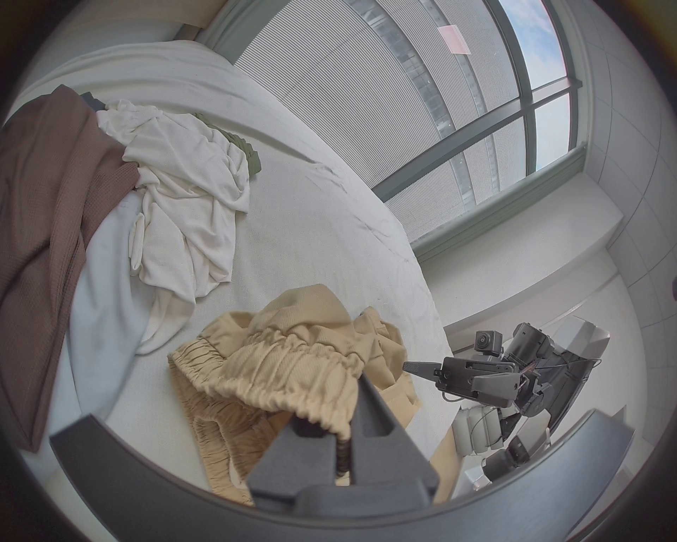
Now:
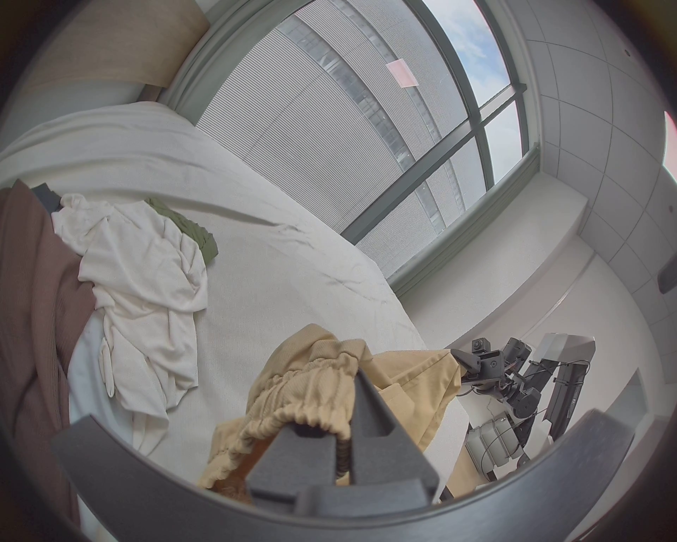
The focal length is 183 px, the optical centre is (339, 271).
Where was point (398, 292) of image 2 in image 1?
[420, 258]
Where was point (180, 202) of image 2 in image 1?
[224, 122]
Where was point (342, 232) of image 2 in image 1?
[372, 187]
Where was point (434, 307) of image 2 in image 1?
[452, 281]
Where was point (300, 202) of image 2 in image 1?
[334, 150]
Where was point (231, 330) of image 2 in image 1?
[268, 239]
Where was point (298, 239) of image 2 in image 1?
[333, 180]
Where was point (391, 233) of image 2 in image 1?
[423, 197]
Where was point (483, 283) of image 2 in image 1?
[505, 268]
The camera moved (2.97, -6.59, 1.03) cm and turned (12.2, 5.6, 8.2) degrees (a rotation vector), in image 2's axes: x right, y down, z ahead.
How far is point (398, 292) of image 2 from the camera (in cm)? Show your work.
Match in image 1: (420, 258)
Lens distortion: small
Without the rotation = (420, 258) rotated by (-12.2, -5.6, -8.2) degrees = (400, 287)
Shift in y = 287 - 292 = -5 px, too small to triangulate
Depth by eye ≈ 205.4 cm
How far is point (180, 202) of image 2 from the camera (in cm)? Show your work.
Match in image 1: (224, 122)
Lens distortion: too large to triangulate
Depth by eye ≈ 30.3 cm
